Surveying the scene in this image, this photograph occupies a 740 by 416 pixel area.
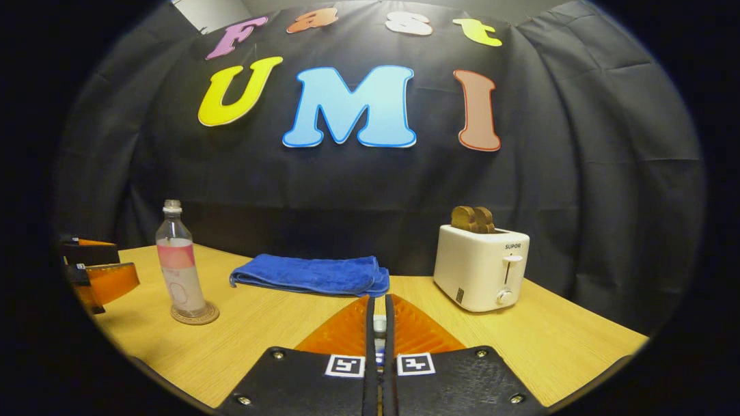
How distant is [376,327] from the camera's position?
0.098 m

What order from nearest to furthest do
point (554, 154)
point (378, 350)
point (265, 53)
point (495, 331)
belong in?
point (378, 350) < point (495, 331) < point (554, 154) < point (265, 53)

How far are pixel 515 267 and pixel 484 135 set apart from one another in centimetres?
43.3

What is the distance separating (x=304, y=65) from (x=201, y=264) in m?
0.751

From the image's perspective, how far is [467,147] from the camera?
0.540 meters

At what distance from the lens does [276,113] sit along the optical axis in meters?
0.536

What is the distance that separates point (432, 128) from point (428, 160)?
0.105 m

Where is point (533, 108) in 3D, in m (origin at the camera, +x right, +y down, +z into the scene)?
(0.560, -0.384, 0.516)

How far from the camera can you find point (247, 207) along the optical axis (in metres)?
0.556

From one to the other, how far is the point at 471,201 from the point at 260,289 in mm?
574

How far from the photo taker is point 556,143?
484mm

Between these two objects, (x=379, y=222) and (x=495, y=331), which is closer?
(x=495, y=331)

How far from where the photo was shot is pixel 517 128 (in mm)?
535

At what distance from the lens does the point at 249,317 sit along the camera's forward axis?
0.280 meters

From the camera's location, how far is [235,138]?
0.538m

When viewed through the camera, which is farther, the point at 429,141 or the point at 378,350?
the point at 429,141

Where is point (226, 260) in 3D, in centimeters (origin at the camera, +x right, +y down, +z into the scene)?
(-42.2, 17.8, 52.6)

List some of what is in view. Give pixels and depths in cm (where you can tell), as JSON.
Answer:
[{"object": "bottle", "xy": [177, 264]}, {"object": "coaster", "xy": [195, 314]}, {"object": "lid", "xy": [379, 324], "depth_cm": 10.1}]
